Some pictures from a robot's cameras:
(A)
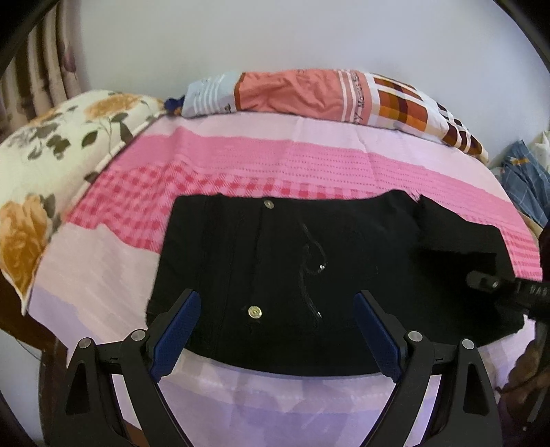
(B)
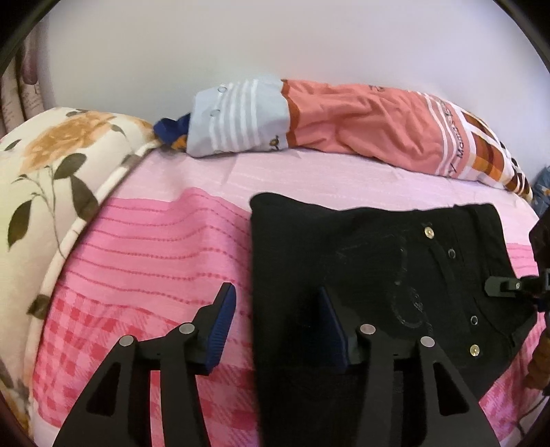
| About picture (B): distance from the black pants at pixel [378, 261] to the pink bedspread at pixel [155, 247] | 195 mm. |
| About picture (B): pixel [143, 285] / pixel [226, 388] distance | 112 mm. |
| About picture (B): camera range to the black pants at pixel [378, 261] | 139 mm. |
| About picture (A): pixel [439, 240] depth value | 207 mm. |
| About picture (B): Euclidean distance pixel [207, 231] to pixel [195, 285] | 46 mm. |
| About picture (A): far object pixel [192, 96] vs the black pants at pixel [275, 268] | Pixel [192, 96]. |
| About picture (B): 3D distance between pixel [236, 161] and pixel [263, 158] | 37 mm. |
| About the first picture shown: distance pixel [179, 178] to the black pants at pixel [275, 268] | 217 mm. |
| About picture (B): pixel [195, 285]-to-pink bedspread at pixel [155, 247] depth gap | 35 mm. |
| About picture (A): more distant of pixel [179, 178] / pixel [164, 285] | Pixel [179, 178]. |
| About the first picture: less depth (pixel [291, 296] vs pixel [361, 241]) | Pixel [291, 296]. |
